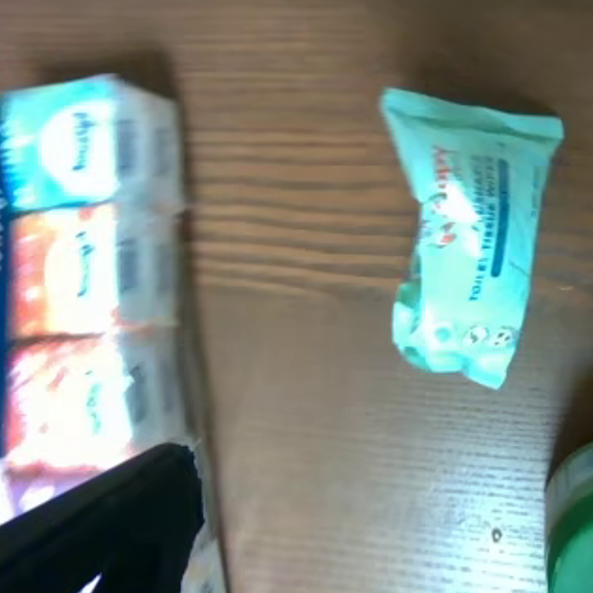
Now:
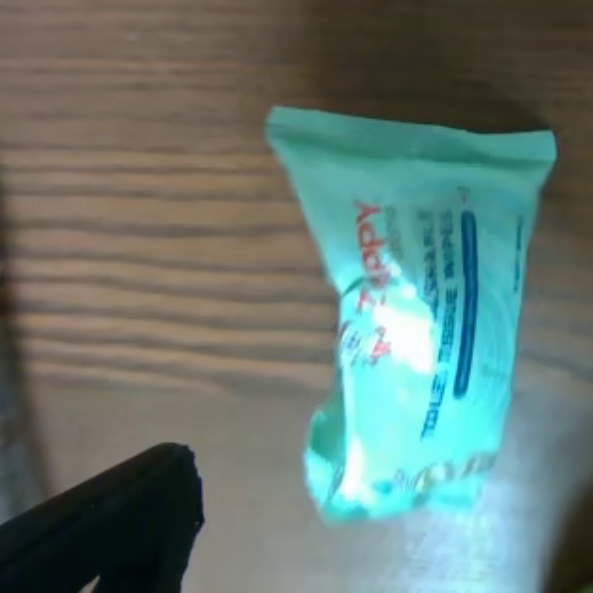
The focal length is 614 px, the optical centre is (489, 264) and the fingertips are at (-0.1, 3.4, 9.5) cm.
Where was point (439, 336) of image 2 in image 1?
[483, 233]
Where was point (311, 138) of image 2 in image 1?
[409, 111]
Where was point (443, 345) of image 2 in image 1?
[485, 240]
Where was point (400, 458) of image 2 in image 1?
[455, 313]
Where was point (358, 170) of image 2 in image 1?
[436, 130]
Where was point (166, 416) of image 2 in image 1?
[289, 314]
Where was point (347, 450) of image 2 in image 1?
[422, 303]
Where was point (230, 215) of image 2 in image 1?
[343, 175]
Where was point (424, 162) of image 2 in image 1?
[477, 131]
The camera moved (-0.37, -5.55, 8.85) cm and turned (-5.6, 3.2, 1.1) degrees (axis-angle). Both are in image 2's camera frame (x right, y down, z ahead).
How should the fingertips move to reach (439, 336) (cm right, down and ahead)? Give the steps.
Same point in image 1: (483, 233)
Lens distortion: small
Without the rotation = (483, 233) rotated by (5.6, -3.2, -1.1) degrees = (447, 173)
Shift in y = 173 - 336 = -163 px
Pixels from centre = 173 - 264 = -91 px
Depth = (focal length · move down - pixels from centre · move ahead) / shift = (614 · (-5.55) - (-91) · 8.85) / (-163) = (-3407.7 - (-805.35)) / (-163) = -2602.35 / (-163) = 16.0 cm
Right of the camera = (x - centre x) · depth / focal length = (439 - 489) · 16.0 / 614 = -1.3 cm
Down from the camera = (y - centre y) · depth / focal length = (336 - 264) · 16.0 / 614 = 1.9 cm
From the fingertips = (right, down, depth) - fingertips = (-1.3, 1.9, 16.0) - (-0.1, 3.4, 9.5) = (-1.2, -1.5, 6.5) cm
Would closing now pinch that exact spot? no
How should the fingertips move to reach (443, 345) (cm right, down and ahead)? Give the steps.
Same point in image 1: (485, 240)
Lens distortion: small
Without the rotation = (485, 240) rotated by (5.6, -3.2, -1.1) degrees = (449, 180)
Shift in y = 180 - 345 = -165 px
Pixels from centre = 180 - 264 = -84 px
Depth = (focal length · move down - pixels from centre · move ahead) / shift = (614 · (-5.55) - (-84) · 8.85) / (-165) = (-3407.7 - (-743.4)) / (-165) = -2664.3 / (-165) = 16.1 cm
Right of the camera = (x - centre x) · depth / focal length = (443 - 489) · 16.1 / 614 = -1.2 cm
Down from the camera = (y - centre y) · depth / focal length = (345 - 264) · 16.1 / 614 = 2.1 cm
From the fingertips = (right, down, depth) - fingertips = (-1.2, 2.1, 16.1) - (-0.1, 3.4, 9.5) = (-1.1, -1.3, 6.6) cm
Would closing now pinch that exact spot? no
